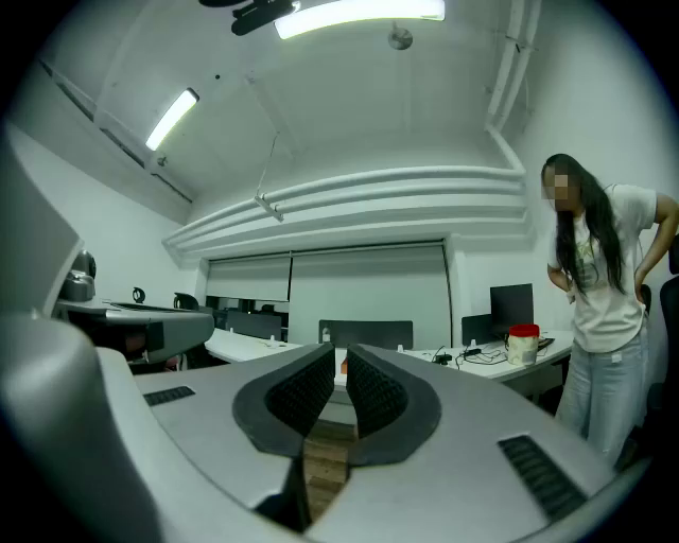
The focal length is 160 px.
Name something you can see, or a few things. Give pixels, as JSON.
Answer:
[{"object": "person", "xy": [599, 298]}]

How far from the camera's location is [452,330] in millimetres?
1328

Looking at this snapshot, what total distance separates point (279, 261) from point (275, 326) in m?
0.885

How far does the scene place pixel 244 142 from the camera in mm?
1858

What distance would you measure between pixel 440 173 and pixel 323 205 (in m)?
1.013

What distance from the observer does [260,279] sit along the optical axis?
2125 millimetres

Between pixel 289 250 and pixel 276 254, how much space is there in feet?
0.726

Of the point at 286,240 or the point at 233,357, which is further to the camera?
the point at 286,240

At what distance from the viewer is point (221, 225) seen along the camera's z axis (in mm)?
1801

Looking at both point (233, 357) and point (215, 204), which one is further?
point (215, 204)

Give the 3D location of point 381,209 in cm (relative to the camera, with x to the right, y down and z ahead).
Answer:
(38.9, -56.9, 149.6)

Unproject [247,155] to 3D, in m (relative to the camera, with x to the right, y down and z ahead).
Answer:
(-1.495, -1.799, 2.058)

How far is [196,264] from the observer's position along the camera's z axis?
2.396m

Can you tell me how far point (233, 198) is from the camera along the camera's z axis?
2310mm

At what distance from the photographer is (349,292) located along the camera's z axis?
1.722 metres

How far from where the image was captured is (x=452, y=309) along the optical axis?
1362mm

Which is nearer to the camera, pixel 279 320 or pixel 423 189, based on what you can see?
pixel 423 189

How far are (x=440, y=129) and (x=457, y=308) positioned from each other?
2.235 meters
